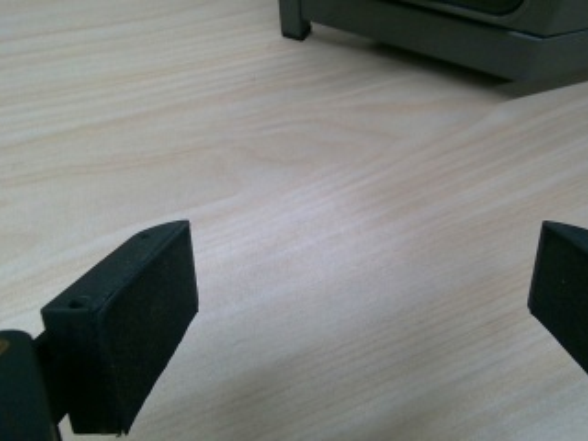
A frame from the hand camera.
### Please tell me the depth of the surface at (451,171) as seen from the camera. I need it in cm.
10.9

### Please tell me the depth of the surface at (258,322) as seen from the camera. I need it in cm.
8.5

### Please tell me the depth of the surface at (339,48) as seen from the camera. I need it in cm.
14.4

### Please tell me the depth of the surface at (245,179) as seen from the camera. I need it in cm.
10.8

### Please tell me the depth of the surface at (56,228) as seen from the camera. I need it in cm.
10.0

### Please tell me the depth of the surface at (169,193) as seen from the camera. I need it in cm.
10.6

